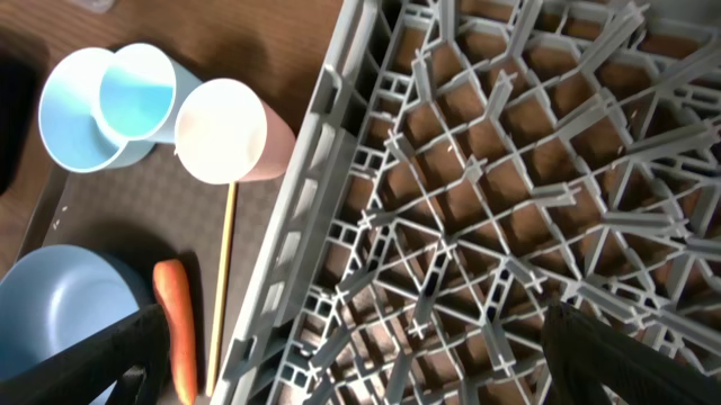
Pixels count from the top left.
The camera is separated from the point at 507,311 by 29 cm.
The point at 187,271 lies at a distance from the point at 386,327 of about 21 cm.
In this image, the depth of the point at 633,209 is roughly 26 cm.
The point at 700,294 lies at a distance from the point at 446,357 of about 18 cm.
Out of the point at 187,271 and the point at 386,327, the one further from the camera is the point at 187,271.
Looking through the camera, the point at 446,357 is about 30 cm away.
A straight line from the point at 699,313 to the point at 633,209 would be 8 cm long.
